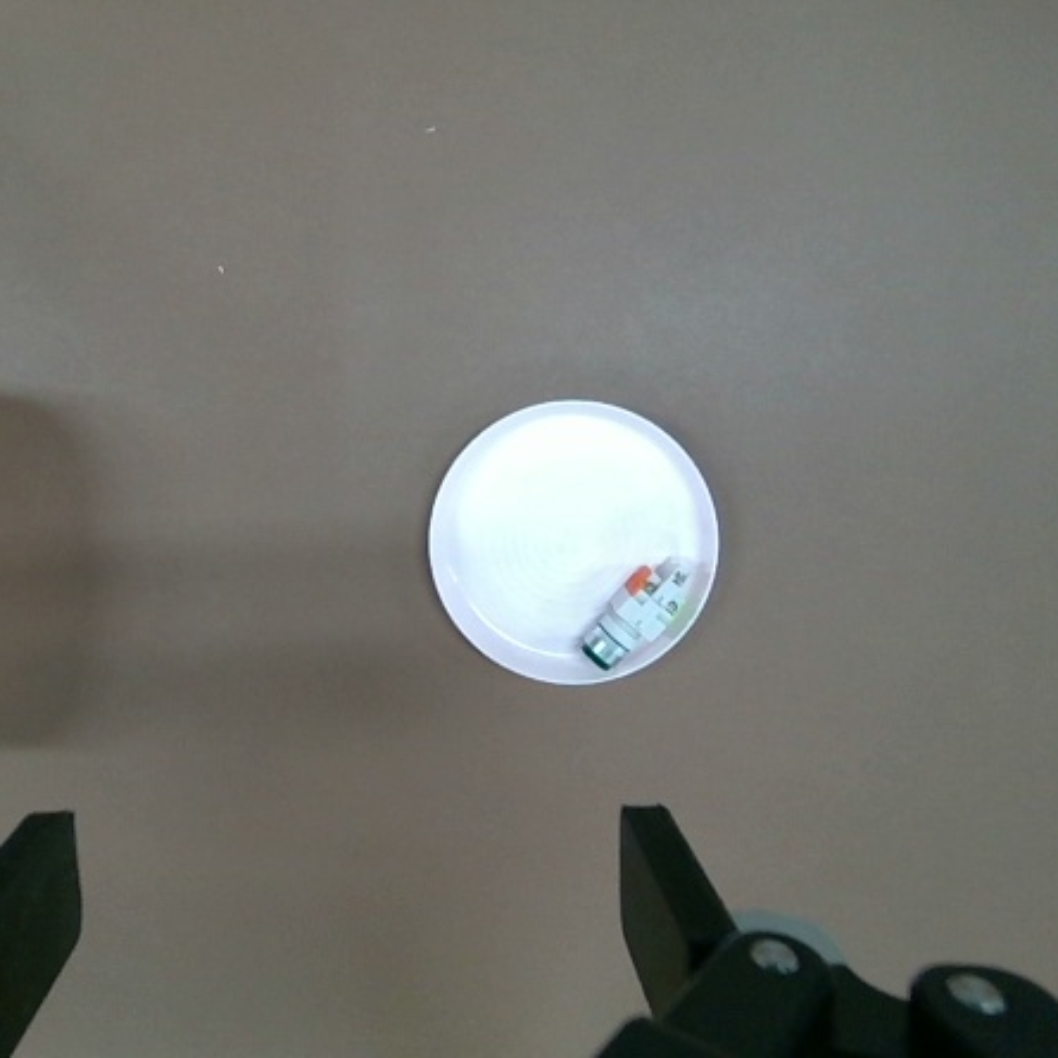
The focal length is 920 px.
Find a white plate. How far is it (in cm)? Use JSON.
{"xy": [571, 493], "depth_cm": 60.4}
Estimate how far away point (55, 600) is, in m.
0.656
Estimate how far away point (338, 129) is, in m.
0.609
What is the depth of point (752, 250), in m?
0.584
